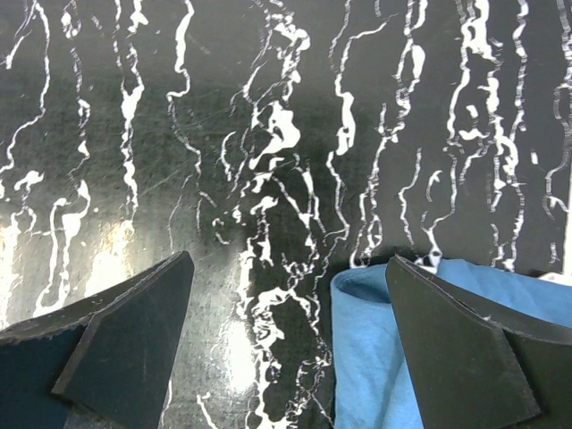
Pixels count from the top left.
> The gripper tips — how far from the cloth at pixel x=374, y=388, in mm? Digits only.
151
